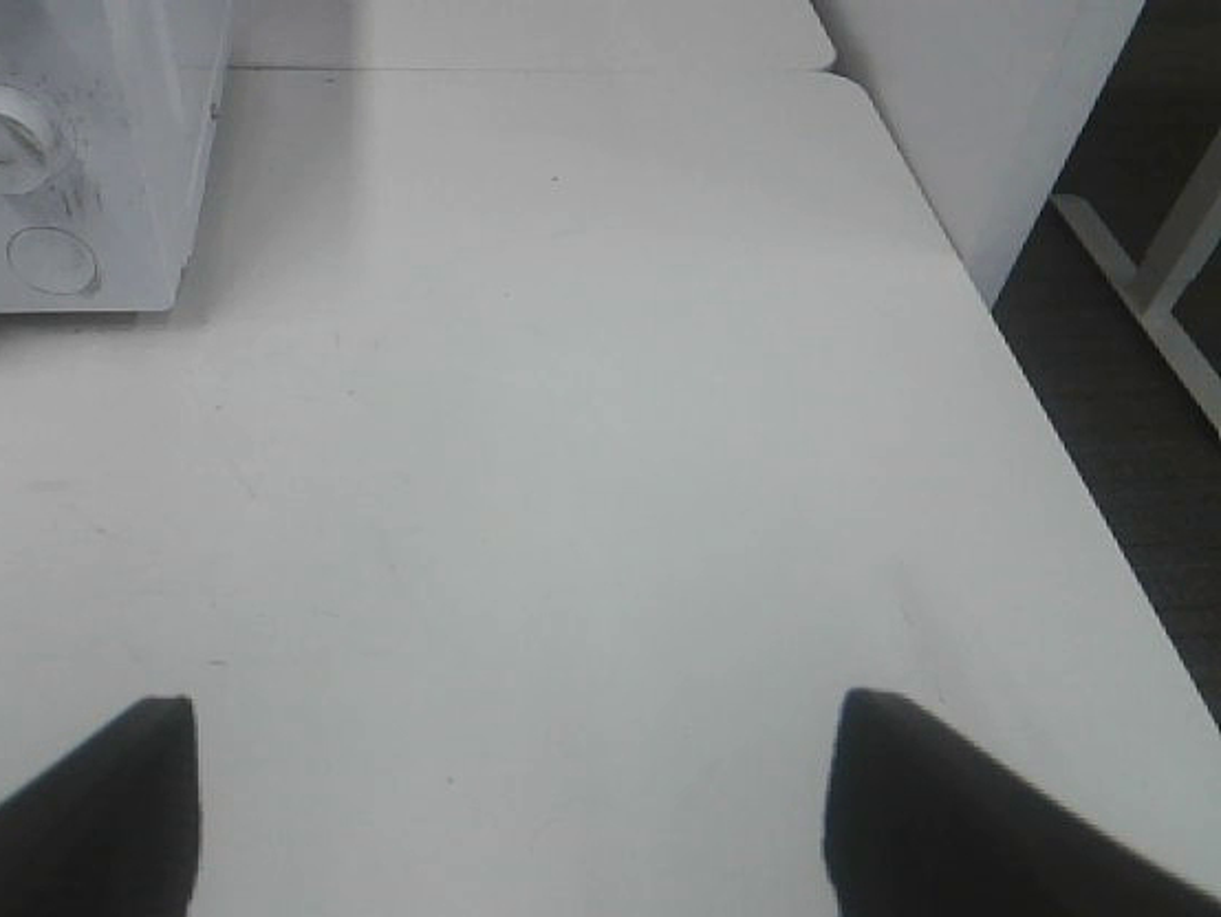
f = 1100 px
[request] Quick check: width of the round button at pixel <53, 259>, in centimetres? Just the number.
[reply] 4
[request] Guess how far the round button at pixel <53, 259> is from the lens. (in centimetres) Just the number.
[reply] 48
